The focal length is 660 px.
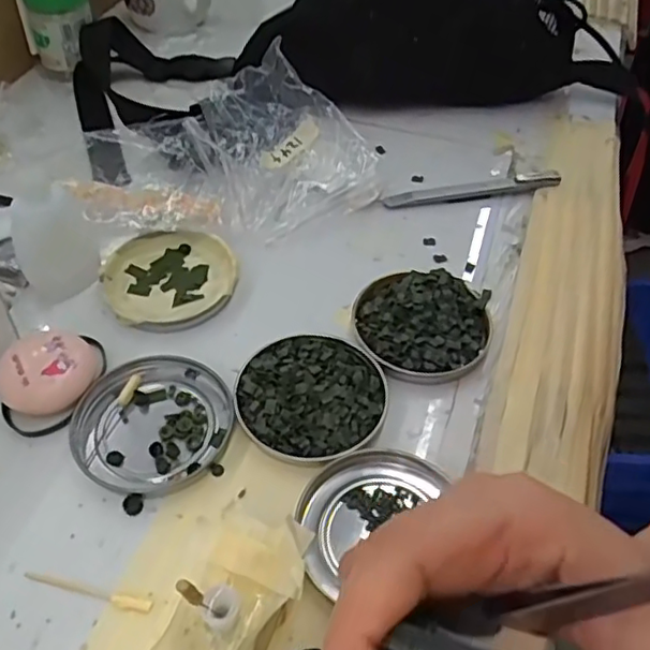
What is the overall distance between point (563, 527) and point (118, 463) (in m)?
0.226

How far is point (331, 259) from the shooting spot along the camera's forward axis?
0.424 metres

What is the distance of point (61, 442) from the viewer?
0.328 meters

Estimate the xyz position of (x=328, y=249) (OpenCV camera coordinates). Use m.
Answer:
(0.002, -0.049, 0.426)

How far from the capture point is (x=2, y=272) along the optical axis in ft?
1.321

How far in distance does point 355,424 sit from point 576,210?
0.234 meters

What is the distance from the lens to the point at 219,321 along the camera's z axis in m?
0.385

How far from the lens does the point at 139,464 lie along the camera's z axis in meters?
0.325

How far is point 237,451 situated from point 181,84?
35.9cm

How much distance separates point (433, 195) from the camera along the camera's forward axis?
0.463m

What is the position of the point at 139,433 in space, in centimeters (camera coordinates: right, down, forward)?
(-9.5, 5.6, 33.7)

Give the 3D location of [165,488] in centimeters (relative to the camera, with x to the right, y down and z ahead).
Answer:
(-7.7, 7.9, 31.8)

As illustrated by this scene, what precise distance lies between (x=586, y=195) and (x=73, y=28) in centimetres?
41.7

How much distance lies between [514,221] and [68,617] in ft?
1.166

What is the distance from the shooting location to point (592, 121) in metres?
0.536

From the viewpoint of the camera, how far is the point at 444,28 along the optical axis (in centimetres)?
53.1

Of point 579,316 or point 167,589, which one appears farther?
point 579,316

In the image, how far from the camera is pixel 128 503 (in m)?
0.307

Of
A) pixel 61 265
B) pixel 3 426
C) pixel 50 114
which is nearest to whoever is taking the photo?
pixel 3 426

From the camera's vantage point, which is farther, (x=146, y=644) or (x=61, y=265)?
(x=61, y=265)

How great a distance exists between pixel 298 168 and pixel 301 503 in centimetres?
23.7

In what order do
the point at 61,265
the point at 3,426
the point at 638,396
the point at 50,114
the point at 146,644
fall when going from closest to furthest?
the point at 146,644
the point at 3,426
the point at 61,265
the point at 50,114
the point at 638,396

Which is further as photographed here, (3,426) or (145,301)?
(145,301)
